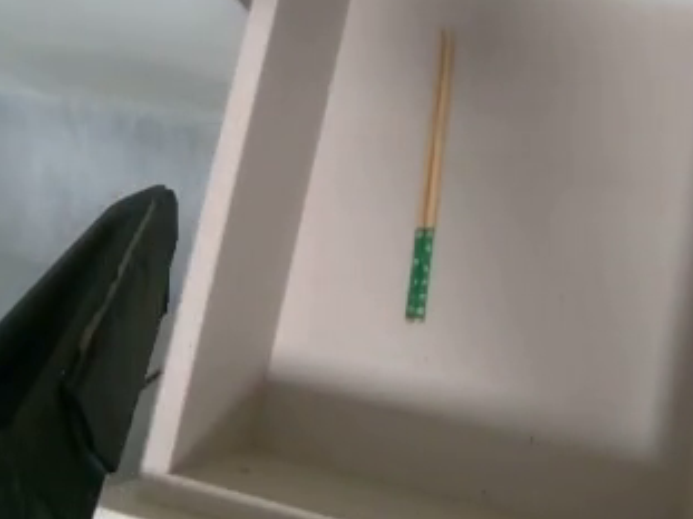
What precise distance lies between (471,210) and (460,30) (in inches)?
5.55

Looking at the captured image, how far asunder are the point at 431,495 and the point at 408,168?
0.820 feet

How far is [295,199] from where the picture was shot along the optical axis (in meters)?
0.57

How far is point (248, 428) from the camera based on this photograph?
1.855ft

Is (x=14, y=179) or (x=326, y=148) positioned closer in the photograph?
(x=326, y=148)

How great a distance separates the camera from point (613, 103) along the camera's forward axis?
1.733 ft

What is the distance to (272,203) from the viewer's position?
1.750ft

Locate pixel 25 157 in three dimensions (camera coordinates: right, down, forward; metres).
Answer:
(-0.469, -0.151, 1.102)

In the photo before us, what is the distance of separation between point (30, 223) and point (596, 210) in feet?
2.78

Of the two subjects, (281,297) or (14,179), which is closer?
(281,297)

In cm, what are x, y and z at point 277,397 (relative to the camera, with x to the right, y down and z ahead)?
(-5.3, 10.8, 58.1)

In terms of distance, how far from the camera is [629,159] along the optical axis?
1.736ft

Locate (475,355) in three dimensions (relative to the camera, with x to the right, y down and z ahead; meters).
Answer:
(0.099, 0.073, 0.550)

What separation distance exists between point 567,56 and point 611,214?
0.12m

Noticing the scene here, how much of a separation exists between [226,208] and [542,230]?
23.9 centimetres

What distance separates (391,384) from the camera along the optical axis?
56.2cm

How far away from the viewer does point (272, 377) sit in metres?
0.58

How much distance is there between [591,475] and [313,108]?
0.34 meters

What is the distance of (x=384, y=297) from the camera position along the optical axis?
0.57m

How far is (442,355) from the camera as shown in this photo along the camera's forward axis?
0.56 metres

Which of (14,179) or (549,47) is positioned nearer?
(549,47)
